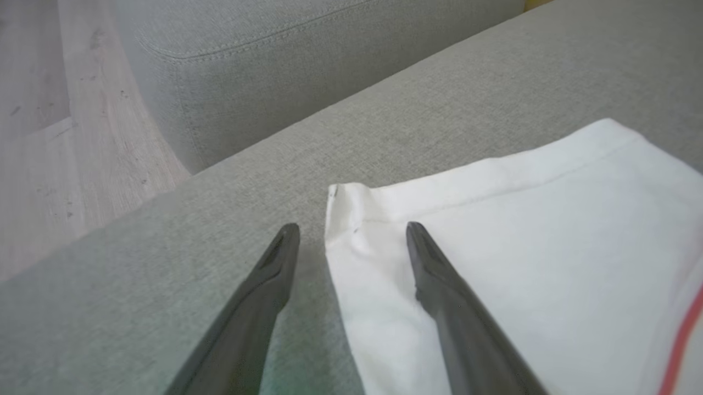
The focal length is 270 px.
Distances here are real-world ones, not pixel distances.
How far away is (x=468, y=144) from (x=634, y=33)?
0.189m

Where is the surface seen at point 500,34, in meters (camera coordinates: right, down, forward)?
(0.111, -0.132, 0.196)

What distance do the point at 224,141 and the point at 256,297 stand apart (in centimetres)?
26.2

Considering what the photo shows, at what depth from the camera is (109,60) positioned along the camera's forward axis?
777 mm

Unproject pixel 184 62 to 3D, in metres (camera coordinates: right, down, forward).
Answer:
(-0.157, -0.138, 0.245)

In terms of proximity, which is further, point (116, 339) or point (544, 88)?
point (544, 88)

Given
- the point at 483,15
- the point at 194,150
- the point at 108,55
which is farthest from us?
the point at 108,55

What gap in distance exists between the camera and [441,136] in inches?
5.43

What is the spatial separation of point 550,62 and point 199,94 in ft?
0.952

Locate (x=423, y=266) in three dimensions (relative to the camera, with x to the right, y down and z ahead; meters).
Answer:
(0.022, 0.018, 0.084)

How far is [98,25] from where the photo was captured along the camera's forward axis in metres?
0.876

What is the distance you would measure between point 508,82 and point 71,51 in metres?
1.269

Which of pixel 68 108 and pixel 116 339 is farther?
pixel 68 108

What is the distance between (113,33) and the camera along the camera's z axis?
0.844 m

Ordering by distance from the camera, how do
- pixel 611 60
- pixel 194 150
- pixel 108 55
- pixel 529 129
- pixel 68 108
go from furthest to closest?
pixel 108 55
pixel 68 108
pixel 194 150
pixel 611 60
pixel 529 129

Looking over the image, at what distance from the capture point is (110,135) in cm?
63.3

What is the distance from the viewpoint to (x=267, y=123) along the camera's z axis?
291 mm

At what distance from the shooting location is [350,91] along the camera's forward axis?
1.039 feet

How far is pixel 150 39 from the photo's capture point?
253 millimetres

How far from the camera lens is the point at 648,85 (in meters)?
0.147

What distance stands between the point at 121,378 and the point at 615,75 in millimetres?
284

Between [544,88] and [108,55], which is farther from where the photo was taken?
[108,55]

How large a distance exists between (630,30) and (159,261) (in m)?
0.337
